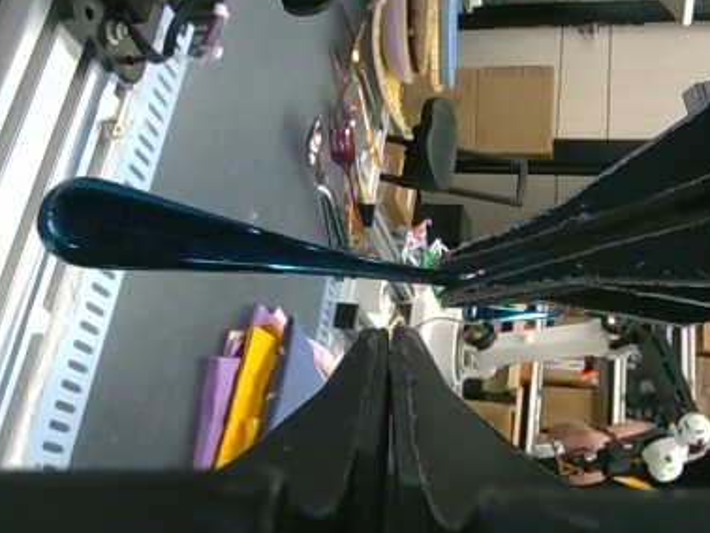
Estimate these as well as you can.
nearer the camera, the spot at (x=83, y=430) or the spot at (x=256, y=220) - the spot at (x=83, y=430)
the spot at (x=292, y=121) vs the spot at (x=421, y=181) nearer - the spot at (x=292, y=121)
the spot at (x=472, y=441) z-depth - 0.09 m
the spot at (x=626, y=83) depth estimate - 4.25 m
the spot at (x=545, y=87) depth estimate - 4.23 m
